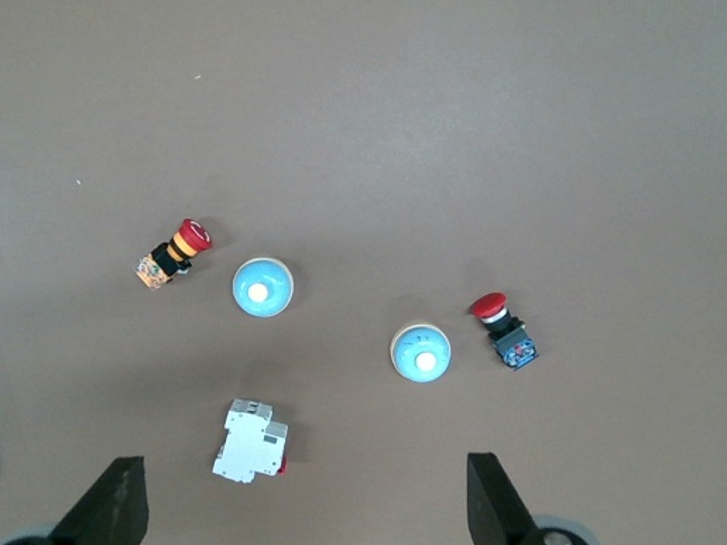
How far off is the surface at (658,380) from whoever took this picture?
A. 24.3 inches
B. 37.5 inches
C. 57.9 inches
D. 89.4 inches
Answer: A
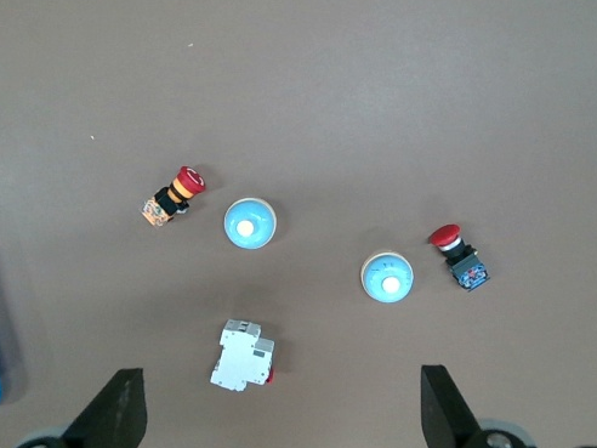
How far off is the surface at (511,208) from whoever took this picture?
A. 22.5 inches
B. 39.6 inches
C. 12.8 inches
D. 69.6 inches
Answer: A
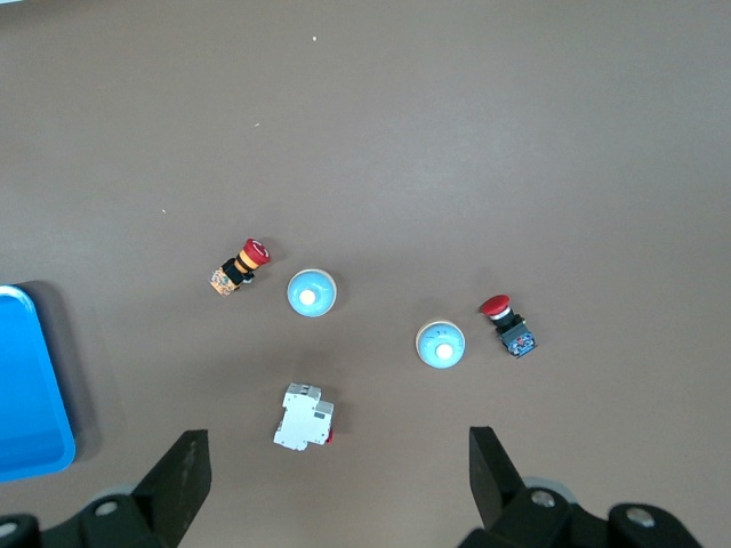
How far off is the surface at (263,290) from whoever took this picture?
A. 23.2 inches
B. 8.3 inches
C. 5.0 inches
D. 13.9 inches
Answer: A
